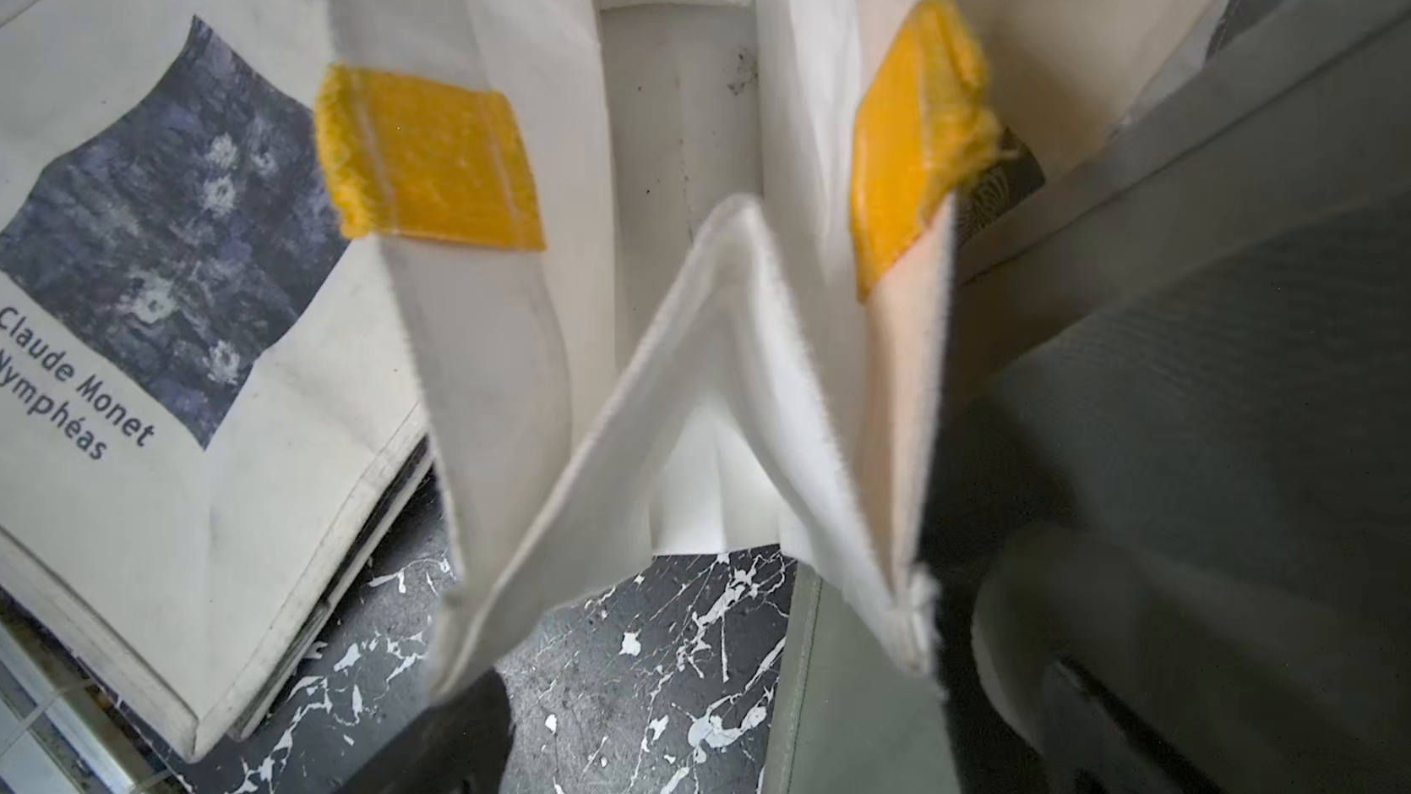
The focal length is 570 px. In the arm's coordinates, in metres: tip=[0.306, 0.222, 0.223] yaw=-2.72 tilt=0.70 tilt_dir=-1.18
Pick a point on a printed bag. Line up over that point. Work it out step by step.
Printed bag: at (164, 205)
Spot straight below the gripper: (779, 572)
Error right in the picture ~ -0.339 m
Error up in the picture ~ 0.180 m
Picture right, in the arm's axes = (cos(yaw), sin(yaw)) = (cos(-2.72), sin(-2.72)) = (-0.912, -0.409)
Picture up, in the arm's axes = (-sin(yaw), cos(yaw)) = (0.409, -0.912)
Move = error right * picture right + error up * picture up = -0.339 * (-0.912, -0.409) + 0.180 * (0.409, -0.912) = (0.383, -0.026) m
Target = tip + move = (0.306, 0.222) + (0.383, -0.026) = (0.689, 0.196) m
Distance to move = sqrt(0.383**2 + (-0.026)**2) = 0.384 m
Lined up before moving (within 0.02 m)? 0.384 >= 0.02, so no
